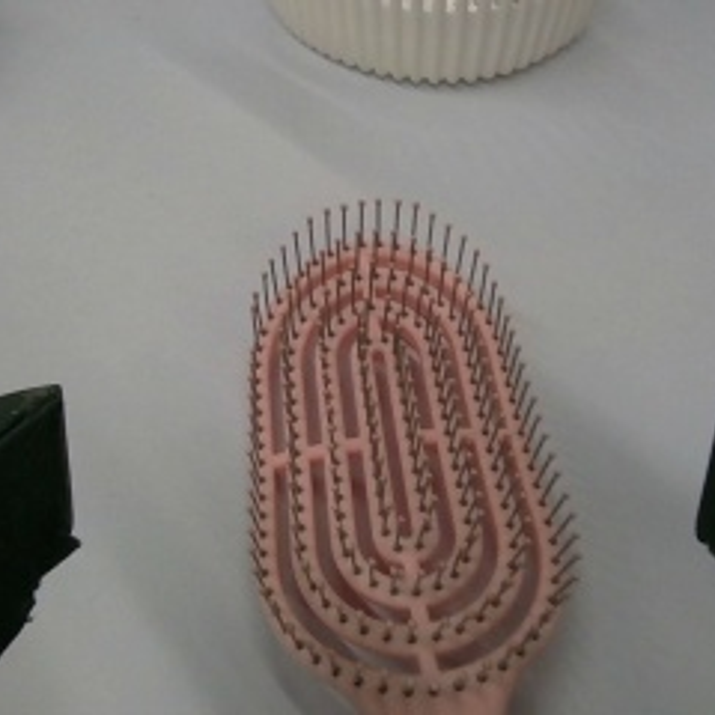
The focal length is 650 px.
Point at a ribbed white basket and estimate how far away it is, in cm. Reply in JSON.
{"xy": [427, 31], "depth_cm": 23.4}
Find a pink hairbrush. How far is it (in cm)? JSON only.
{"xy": [400, 478], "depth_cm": 15.9}
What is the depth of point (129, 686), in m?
0.144
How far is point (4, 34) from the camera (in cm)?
30.6
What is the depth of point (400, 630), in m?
0.129
